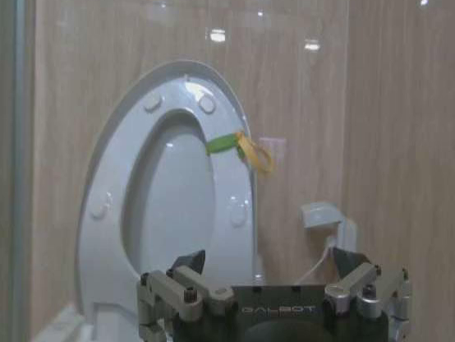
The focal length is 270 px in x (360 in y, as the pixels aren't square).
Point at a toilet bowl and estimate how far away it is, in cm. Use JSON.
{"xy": [163, 201], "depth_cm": 63.1}
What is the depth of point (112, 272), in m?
0.538
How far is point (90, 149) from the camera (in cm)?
87.5
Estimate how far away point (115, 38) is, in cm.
88.4
